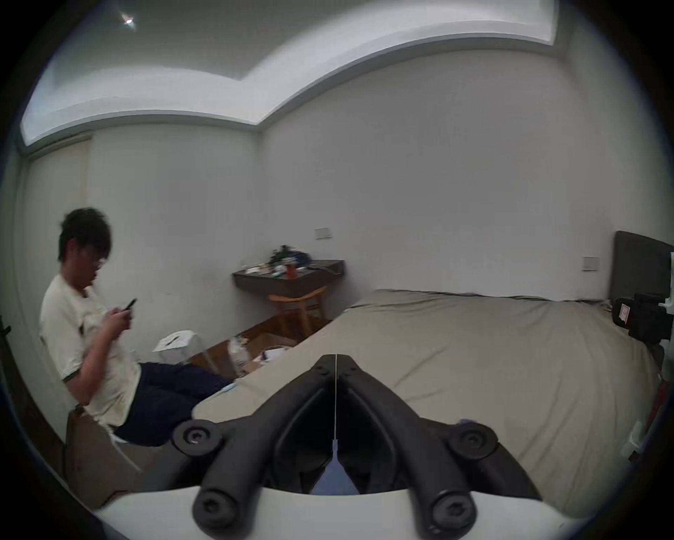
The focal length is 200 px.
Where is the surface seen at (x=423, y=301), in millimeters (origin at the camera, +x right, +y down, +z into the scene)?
(569, 201, 1227)

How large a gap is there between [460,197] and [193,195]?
85.90 inches

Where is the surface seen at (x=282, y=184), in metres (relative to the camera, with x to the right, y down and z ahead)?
(-0.571, -0.896, 1.892)

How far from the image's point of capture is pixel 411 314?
1085 millimetres

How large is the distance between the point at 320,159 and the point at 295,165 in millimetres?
310

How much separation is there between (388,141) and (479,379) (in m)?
1.504

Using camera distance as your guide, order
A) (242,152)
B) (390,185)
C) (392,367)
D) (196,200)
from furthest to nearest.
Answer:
(242,152)
(196,200)
(390,185)
(392,367)

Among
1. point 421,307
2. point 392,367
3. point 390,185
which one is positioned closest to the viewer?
point 392,367

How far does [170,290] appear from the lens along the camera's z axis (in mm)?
1355

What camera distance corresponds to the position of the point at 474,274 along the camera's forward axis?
114.4 centimetres

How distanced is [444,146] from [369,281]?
1177 millimetres

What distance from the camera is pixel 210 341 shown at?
1.644 meters

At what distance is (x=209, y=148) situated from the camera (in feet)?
4.928

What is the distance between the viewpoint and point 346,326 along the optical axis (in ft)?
3.537

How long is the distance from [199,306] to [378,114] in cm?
224.8

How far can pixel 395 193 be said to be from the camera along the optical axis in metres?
1.319

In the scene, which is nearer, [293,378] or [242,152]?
[293,378]

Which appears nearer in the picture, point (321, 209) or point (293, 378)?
point (293, 378)

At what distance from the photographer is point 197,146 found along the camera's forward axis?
1.399 m

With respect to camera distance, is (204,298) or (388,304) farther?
(204,298)

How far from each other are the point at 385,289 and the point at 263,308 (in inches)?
54.43

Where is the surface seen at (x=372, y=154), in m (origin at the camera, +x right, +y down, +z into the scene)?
(0.265, -0.875, 1.327)

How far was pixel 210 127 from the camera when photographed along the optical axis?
1.439 metres
